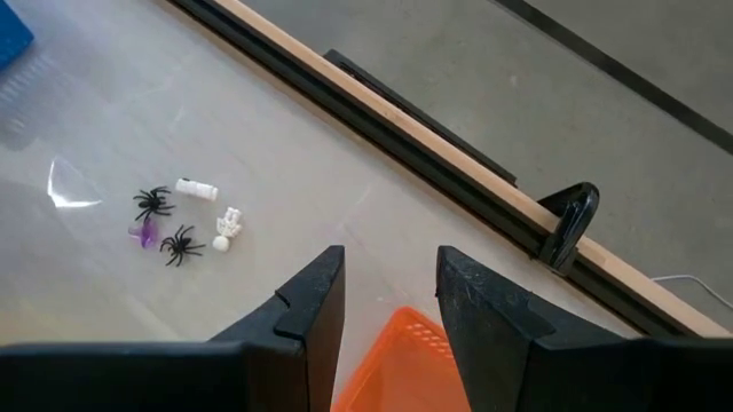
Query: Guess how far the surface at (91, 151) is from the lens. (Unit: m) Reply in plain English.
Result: The image puts the surface at (91, 151) at a depth of 0.312 m.
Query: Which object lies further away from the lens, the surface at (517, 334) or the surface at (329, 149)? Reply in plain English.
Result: As for the surface at (517, 334) and the surface at (329, 149), the farther away is the surface at (329, 149).
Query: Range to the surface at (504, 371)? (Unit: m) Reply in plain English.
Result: Looking through the camera, the surface at (504, 371) is about 0.069 m away.
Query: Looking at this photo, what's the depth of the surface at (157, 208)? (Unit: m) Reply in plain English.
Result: The camera is separated from the surface at (157, 208) by 0.301 m.
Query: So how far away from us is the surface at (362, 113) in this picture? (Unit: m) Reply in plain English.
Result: The distance from the camera to the surface at (362, 113) comes out to 0.323 m.
